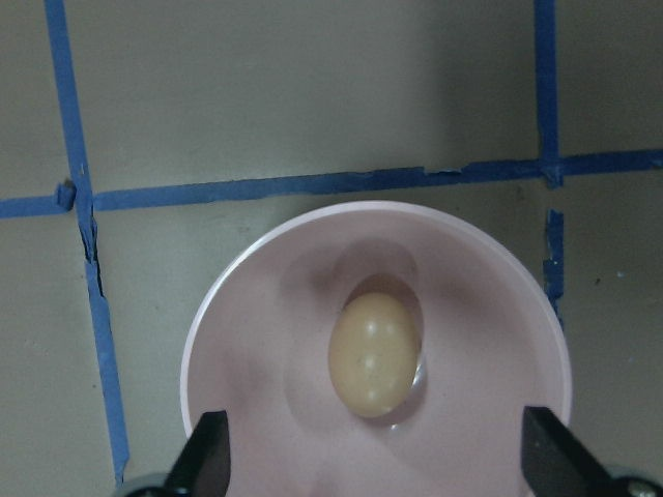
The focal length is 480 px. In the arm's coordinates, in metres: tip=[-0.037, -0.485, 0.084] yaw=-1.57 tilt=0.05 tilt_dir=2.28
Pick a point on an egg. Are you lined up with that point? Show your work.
Egg: at (376, 341)
Spot straight below the gripper: (366, 361)
Offset right in the picture ≈ 0.004 m
Offset up in the picture ≈ 0.009 m
Picture right, in the arm's axes = (cos(yaw), sin(yaw)) = (cos(-1.57), sin(-1.57)) = (0.001, -1.000)
Picture up, in the arm's axes = (-sin(yaw), cos(yaw)) = (1.000, 0.001)
Move = offset right × picture right + offset up × picture up = 0.004 × (0.001, -1.000) + 0.009 × (1.000, 0.001) = (0.009, -0.004) m
New position = tip + move = (-0.037, -0.485) + (0.009, -0.004) = (-0.028, -0.489) m
Length of the move = √(0.009² + (-0.004)²) = 0.010 m
Lined up (within 0.02 m)? 0.010 < 0.02, so yes
